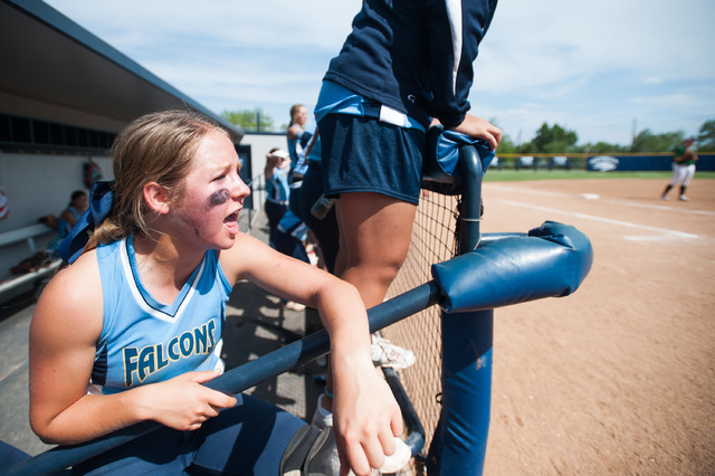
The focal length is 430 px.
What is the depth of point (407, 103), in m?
1.009
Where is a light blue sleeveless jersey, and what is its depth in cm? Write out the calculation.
Pixel: (155, 323)
Endpoints: (92, 371), (227, 279)
Size in the image = sqrt((227 - 92)**2 + (371 - 279)**2) = 163 px
Real size ~ 33.4 cm
Depth = focal length * real size / size in the image = 430 * 33.4 / 163 = 88.1 cm
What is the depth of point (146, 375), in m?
0.877
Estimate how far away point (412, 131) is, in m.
1.006
